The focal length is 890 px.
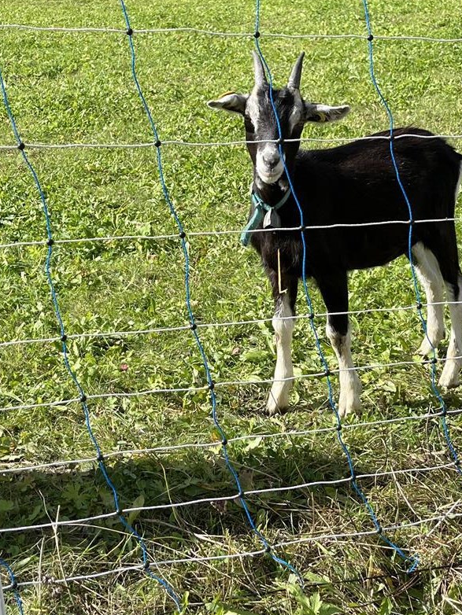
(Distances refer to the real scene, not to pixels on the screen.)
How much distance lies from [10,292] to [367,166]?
245 cm

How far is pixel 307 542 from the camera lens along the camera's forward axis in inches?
132

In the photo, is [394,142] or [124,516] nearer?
[124,516]

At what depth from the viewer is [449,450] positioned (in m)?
3.87

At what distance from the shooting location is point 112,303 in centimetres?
544

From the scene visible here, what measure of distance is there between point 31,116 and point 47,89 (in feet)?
4.23

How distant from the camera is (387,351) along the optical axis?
476cm

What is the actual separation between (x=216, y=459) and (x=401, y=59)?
374 inches

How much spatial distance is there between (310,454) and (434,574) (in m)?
0.84

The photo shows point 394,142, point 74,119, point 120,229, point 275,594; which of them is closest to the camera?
point 275,594

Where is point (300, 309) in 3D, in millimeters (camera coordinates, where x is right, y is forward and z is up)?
(408, 5242, -10)

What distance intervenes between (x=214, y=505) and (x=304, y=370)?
1239 millimetres

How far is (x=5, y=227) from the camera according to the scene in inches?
260

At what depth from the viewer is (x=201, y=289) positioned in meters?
5.65

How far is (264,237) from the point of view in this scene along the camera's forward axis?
4241mm

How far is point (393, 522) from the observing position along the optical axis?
11.3 ft

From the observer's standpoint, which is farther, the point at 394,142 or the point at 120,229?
the point at 120,229

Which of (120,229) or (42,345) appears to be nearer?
(42,345)

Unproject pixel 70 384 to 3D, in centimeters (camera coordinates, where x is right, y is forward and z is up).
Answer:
(-81, 453, -39)

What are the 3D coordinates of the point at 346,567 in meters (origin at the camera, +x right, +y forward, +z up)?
(0.41, 3.22, -0.92)

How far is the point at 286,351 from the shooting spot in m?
4.28

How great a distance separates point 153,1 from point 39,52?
6.33m

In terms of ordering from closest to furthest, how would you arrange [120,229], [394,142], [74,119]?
[394,142], [120,229], [74,119]
